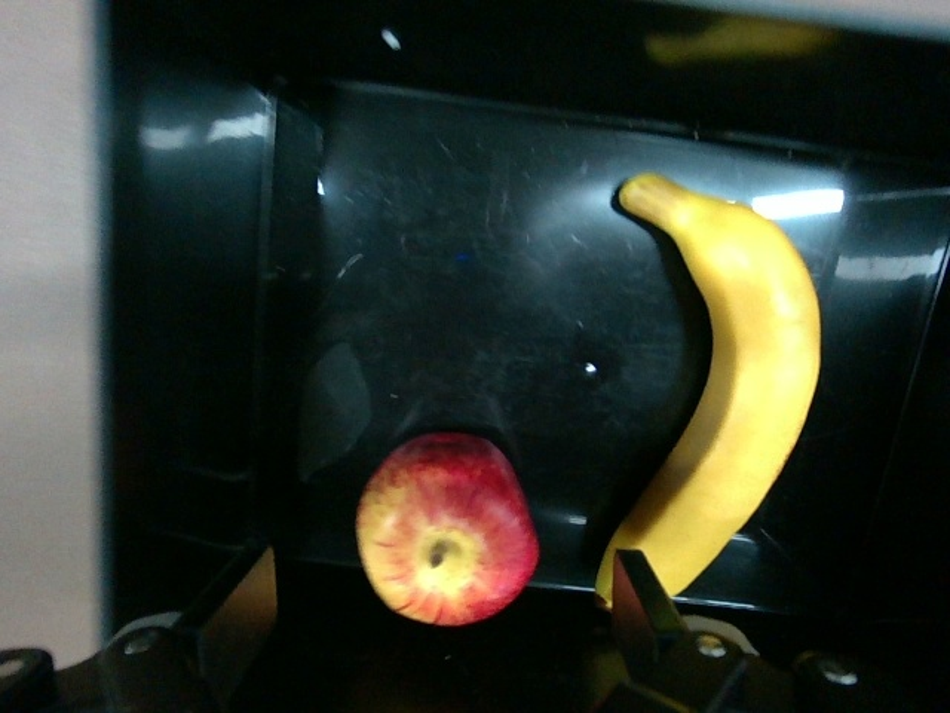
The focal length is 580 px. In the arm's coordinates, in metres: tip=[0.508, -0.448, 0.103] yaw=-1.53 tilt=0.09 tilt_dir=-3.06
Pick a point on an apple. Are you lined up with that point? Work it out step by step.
Apple: pixel (447, 541)
Where the gripper would land: (450, 516)
Offset right in the picture ≈ -0.001 m
Offset up in the picture ≈ -0.009 m
Picture right, in the arm's axes = (cos(yaw), sin(yaw)) = (cos(-1.53), sin(-1.53)) = (0.041, -0.999)
Picture up, in the arm's axes = (-sin(yaw), cos(yaw)) = (0.999, 0.041)
Move = offset right × picture right + offset up × picture up = -0.001 × (0.041, -0.999) + (-0.009) × (0.999, 0.041) = (-0.009, 0.001) m
Goal = tip + move = (0.508, -0.448) + (-0.009, 0.001) = (0.499, -0.447) m
Distance to move = √((-0.009)² + 0.001²) = 0.009 m
Lined up (within 0.02 m)? 0.009 < 0.02, so yes
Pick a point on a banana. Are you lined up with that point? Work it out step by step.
Banana: pixel (728, 459)
Where the gripper would land: (450, 516)
Offset right in the picture ≈ 0.109 m
Offset up in the picture ≈ 0.011 m
Picture right, in the arm's axes = (cos(yaw), sin(yaw)) = (cos(-1.53), sin(-1.53)) = (0.041, -0.999)
Picture up, in the arm's axes = (-sin(yaw), cos(yaw)) = (0.999, 0.041)
Move = offset right × picture right + offset up × picture up = 0.109 × (0.041, -0.999) + 0.011 × (0.999, 0.041) = (0.015, -0.108) m
Goal = tip + move = (0.508, -0.448) + (0.015, -0.108) = (0.523, -0.556) m
Distance to move = √(0.015² + (-0.108)²) = 0.109 m
Lined up (within 0.02 m)? 0.109 ≥ 0.02, so no
